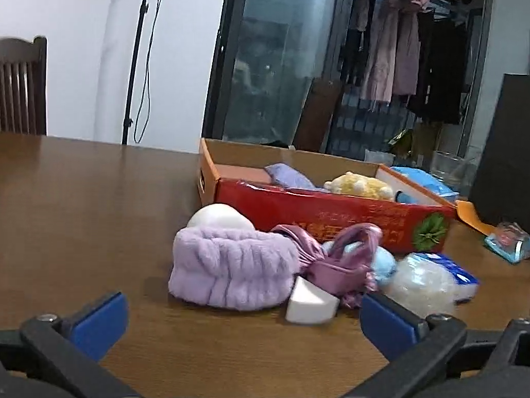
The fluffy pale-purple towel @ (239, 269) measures 6 centimeters across.
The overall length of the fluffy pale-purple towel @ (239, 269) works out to 10 centimeters.
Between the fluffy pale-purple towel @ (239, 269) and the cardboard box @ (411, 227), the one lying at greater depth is the cardboard box.
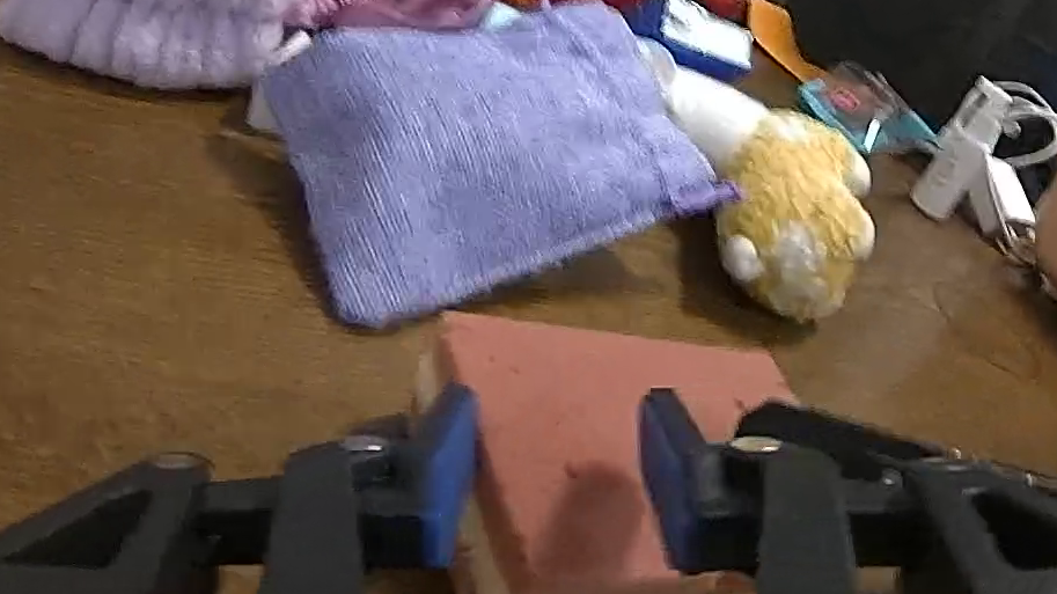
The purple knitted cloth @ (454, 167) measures 8 centimeters across.
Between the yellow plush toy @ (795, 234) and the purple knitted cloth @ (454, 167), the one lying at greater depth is the yellow plush toy.
